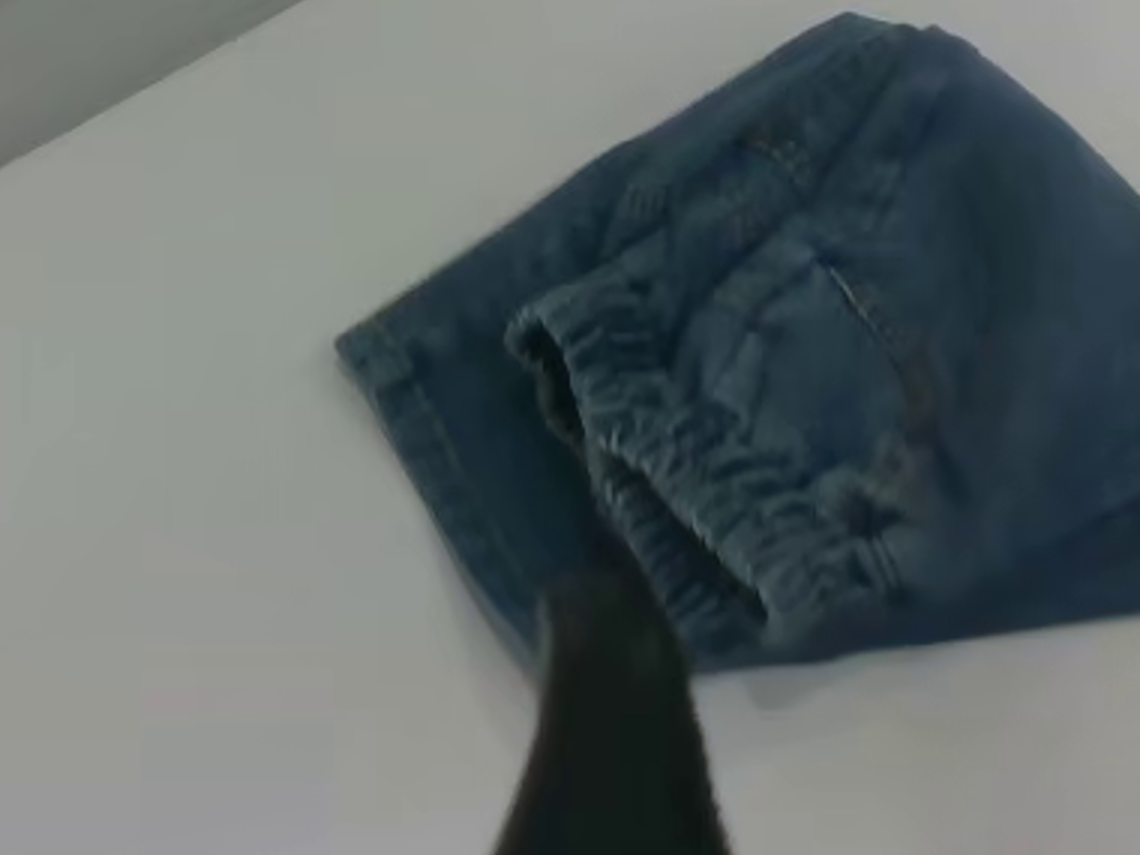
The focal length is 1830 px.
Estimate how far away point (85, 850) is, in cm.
61.3
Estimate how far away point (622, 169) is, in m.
0.701
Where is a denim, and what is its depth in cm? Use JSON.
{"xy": [850, 346], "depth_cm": 61.4}
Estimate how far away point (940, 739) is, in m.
0.592
